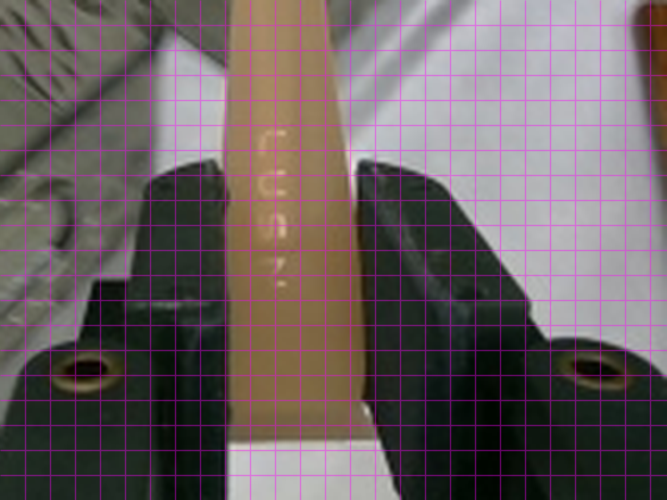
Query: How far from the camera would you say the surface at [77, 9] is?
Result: 7.1 inches
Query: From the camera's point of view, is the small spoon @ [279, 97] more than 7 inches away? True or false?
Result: false
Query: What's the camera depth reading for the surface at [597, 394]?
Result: 2.7 inches
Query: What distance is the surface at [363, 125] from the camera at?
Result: 9.9 inches
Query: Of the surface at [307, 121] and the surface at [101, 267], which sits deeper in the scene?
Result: the surface at [101, 267]
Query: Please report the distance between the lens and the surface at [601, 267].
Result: 9.7 inches
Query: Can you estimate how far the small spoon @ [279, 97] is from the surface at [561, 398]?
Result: 1.7 inches
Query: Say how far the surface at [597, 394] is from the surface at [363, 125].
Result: 7.5 inches
